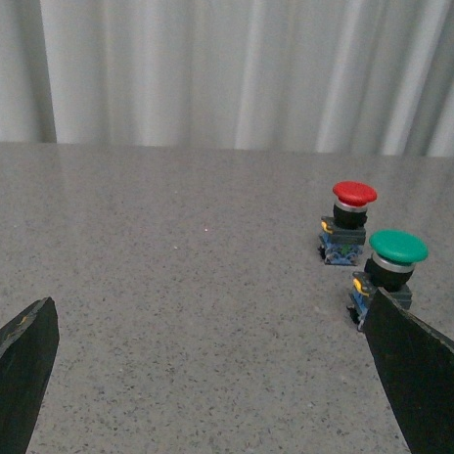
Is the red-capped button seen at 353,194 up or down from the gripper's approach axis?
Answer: Move down.
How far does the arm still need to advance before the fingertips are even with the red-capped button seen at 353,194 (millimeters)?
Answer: Something like 237 millimetres.
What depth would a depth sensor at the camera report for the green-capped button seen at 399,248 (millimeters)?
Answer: Around 273 millimetres.
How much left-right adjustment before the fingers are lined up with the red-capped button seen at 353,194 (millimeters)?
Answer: Maybe 156 millimetres right.
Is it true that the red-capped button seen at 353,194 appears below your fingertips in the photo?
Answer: No.
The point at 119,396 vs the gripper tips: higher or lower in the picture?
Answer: In the picture, the point at 119,396 appears lower than the gripper tips.
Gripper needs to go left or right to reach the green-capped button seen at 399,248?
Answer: Going by the photo, right.
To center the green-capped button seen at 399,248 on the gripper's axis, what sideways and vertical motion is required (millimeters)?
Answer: It's 153 millimetres right and 81 millimetres down.
